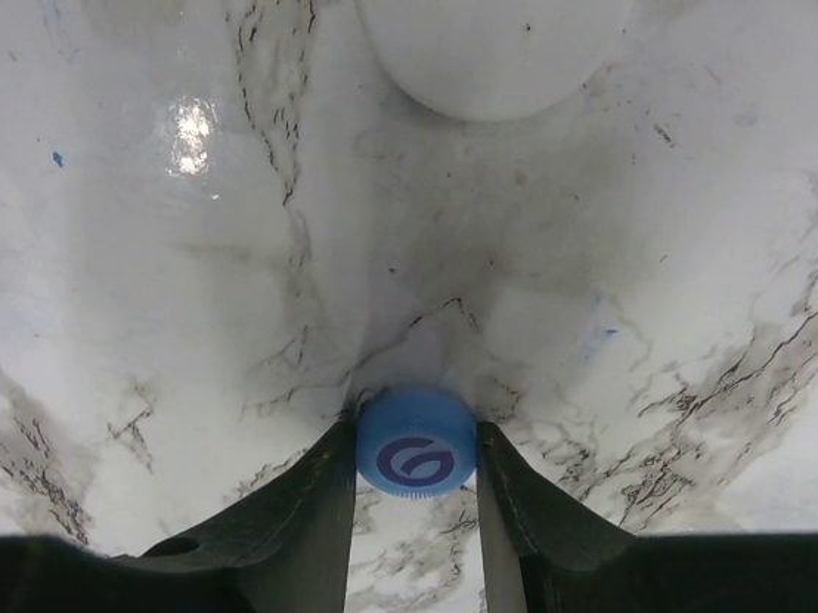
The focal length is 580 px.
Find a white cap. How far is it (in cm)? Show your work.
Pixel: (480, 50)
Edge pixels: (378, 61), (603, 61)
Apparent size = 603 − 378 = 225 px
True size ≈ 3.4 cm
Depth = focal length × true size ÷ apparent size = 580 × 3.4 ÷ 225 = 8.8 cm
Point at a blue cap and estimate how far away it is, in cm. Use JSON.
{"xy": [417, 463], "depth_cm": 14.1}
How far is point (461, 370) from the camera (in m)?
0.138
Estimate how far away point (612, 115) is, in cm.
10.0
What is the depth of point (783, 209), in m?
0.111
